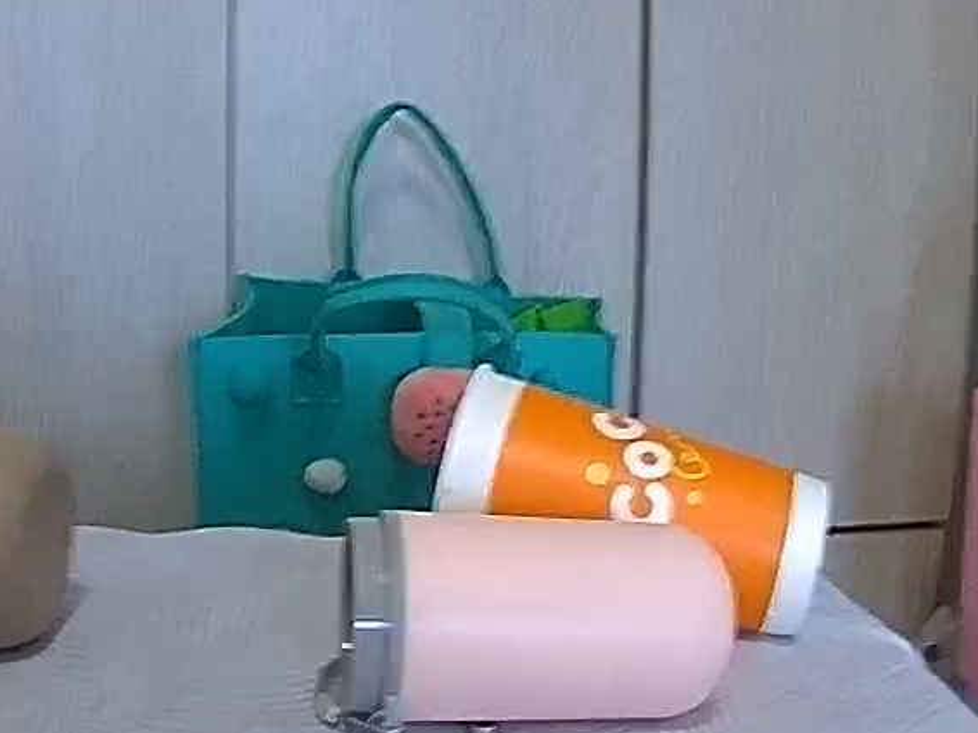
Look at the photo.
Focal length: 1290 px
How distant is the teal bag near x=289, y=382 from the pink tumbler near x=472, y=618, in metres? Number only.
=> 0.542
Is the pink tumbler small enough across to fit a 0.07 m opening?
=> Yep
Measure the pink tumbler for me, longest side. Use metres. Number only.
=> 0.115
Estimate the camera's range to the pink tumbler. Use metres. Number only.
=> 0.357
